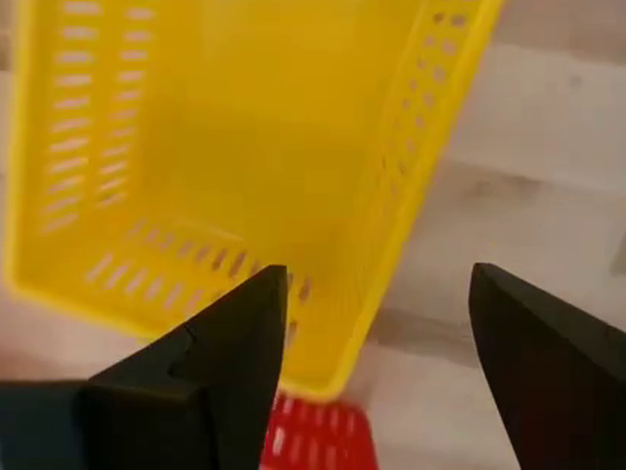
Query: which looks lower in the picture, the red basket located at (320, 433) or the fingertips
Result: the red basket located at (320, 433)
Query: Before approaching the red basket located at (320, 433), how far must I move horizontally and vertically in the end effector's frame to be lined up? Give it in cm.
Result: left 1.5, down 11.5
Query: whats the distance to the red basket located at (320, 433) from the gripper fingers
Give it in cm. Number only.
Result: 13.5
